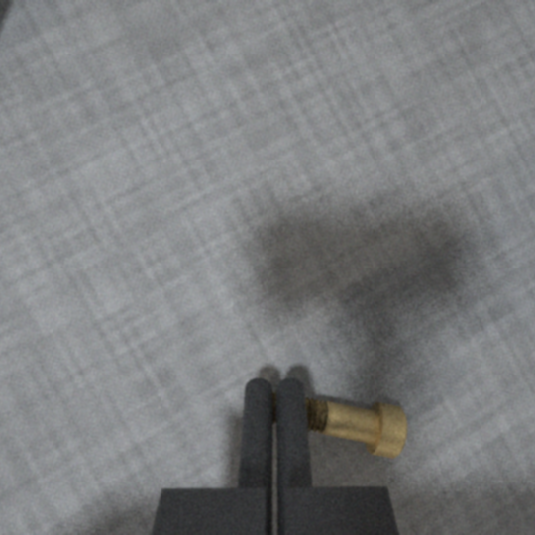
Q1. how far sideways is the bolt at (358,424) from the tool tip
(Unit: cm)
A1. Right: 2.0 centimeters

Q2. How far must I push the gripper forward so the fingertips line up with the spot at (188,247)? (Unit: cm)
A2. About 2.6 centimeters

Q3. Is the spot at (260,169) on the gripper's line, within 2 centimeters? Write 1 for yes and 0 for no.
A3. 0

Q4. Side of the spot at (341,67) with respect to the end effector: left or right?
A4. Right

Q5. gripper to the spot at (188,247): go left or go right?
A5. Left

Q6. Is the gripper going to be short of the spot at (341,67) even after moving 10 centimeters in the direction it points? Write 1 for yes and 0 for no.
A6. 0

